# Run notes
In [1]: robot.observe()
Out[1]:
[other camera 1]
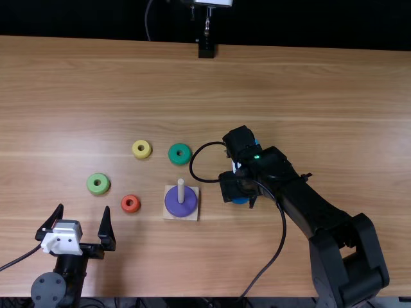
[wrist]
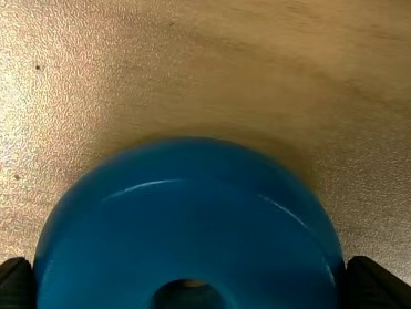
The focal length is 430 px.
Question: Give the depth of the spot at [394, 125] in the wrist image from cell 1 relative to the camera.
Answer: Maybe 3.8 inches.

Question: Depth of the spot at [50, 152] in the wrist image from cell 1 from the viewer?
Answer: Looks like 3.8 inches.

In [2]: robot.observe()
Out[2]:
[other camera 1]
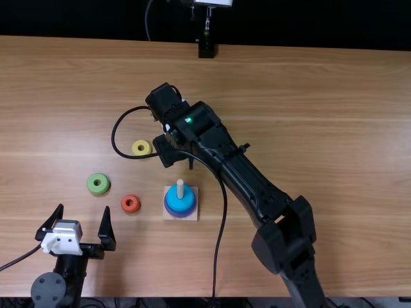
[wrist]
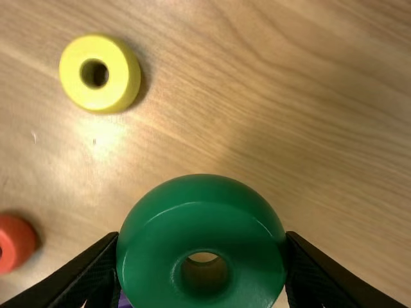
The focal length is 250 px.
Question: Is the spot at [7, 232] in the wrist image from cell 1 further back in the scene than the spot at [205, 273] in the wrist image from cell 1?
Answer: Yes.

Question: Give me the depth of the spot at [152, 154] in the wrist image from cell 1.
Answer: I'd estimate 3.3 inches.

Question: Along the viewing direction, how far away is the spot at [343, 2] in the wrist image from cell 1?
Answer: 3.4 inches from the camera.

